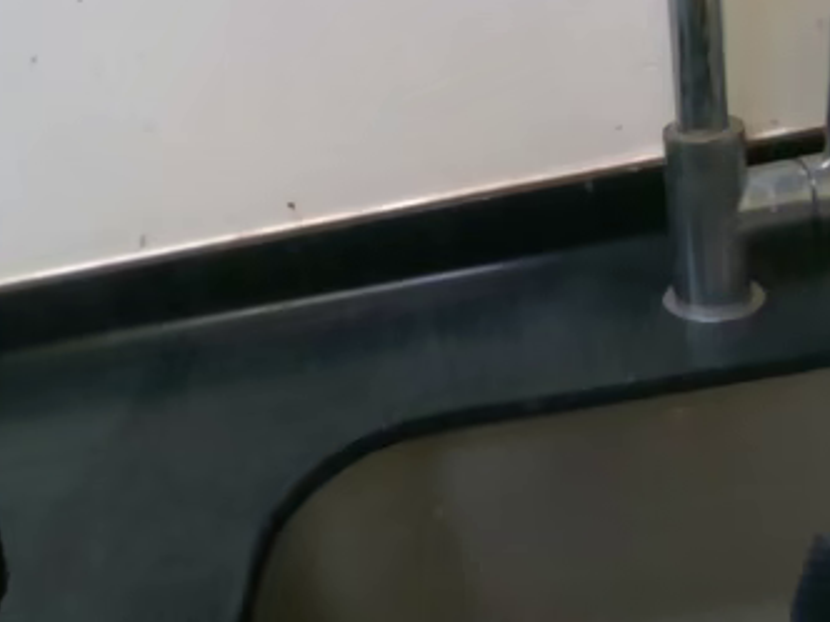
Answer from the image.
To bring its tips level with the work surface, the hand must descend 165 mm.
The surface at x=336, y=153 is 84 mm above the work surface.
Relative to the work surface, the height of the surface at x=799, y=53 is 84 mm.
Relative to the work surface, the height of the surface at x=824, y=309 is 0 mm.
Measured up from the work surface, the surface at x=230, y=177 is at 83 mm.
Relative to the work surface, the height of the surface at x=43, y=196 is 96 mm.
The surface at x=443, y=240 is 24 mm above the work surface.
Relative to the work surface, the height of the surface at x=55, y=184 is 101 mm.
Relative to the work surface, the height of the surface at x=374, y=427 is 0 mm.
